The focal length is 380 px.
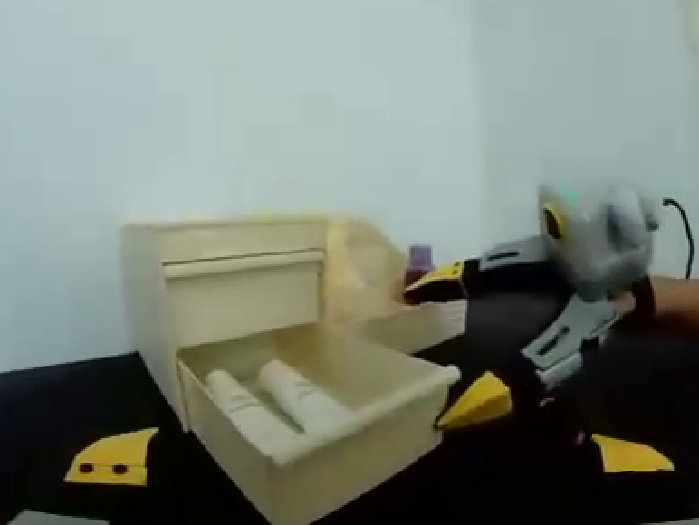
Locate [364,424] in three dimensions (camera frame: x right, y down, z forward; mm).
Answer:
(7, 76, 169)

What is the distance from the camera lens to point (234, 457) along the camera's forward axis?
0.175m

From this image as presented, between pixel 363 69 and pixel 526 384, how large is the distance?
551 millimetres

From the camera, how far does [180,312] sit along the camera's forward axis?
0.767 ft

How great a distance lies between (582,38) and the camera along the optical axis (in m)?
0.593

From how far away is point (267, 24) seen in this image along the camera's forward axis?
1.500 ft

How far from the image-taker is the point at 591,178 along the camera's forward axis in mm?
644

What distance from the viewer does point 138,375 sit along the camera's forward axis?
331 mm

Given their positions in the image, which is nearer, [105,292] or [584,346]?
[584,346]

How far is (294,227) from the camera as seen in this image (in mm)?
285

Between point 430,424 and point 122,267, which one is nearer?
point 430,424

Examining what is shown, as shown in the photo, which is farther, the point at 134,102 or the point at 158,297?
the point at 134,102

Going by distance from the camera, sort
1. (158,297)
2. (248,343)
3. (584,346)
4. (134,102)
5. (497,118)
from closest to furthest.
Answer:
(584,346)
(158,297)
(248,343)
(134,102)
(497,118)

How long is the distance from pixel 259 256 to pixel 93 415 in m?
0.197

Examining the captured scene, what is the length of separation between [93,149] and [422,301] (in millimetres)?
379

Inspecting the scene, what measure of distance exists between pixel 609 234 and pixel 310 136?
1.425 ft

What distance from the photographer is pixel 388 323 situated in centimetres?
36.2

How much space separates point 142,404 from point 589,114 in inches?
33.60

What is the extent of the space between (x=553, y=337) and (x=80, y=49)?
0.529 metres

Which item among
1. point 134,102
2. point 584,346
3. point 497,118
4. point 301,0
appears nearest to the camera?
point 584,346

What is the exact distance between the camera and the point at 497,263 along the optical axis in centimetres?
28.6

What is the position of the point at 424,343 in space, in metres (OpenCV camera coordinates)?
(0.081, 0.087, 0.405)

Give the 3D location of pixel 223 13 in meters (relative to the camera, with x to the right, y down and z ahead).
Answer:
(-0.171, -0.330, 0.412)
